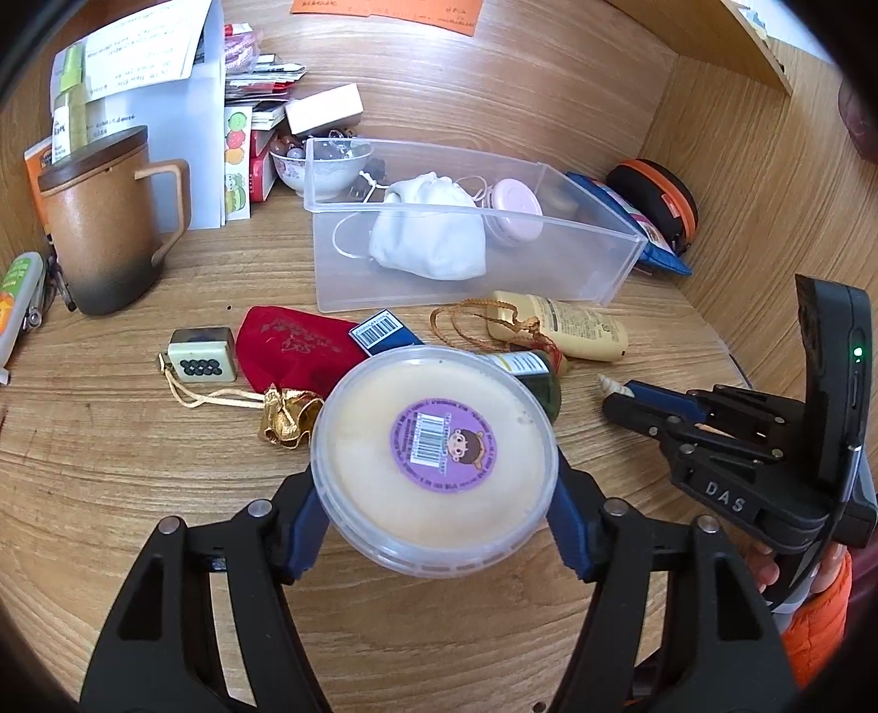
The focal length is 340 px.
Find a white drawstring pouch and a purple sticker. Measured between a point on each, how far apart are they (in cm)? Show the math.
White drawstring pouch: at (428, 243), depth ≈ 18.1 cm
Purple sticker: at (443, 446), depth ≈ 8.5 cm
Gap in the image plane ≈ 8.6 cm
Depth gap = 18.1 − 8.5 = 9.6 cm
Straight-line distance = √(gap in the image plane² + depth gap²) = √(8.6² + 9.6²) = 12.9 cm
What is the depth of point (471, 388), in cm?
10.0
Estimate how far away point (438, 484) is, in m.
0.078
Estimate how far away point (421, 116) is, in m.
0.327
